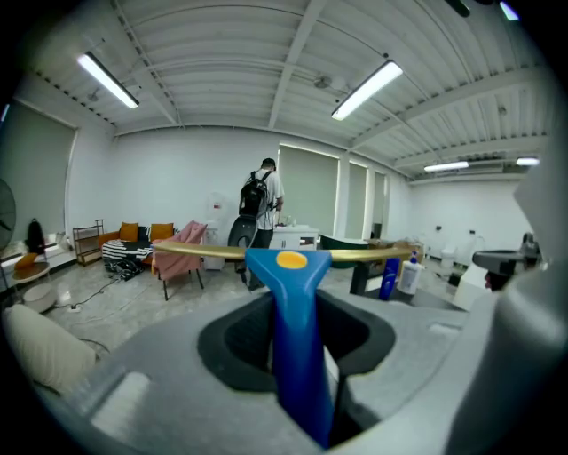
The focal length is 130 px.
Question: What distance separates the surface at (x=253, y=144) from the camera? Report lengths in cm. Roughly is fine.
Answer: About 237 cm from the camera.

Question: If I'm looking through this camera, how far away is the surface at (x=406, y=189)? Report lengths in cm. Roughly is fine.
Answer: It's about 372 cm away.

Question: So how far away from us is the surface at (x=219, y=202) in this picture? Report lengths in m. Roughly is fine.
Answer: Estimated at 2.07 m.

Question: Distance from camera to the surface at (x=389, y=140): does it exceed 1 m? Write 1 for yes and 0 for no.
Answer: 1

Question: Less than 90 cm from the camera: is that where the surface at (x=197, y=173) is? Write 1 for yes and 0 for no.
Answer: 0

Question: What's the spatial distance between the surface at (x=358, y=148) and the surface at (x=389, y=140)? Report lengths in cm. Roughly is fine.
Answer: Around 75 cm, point to point.

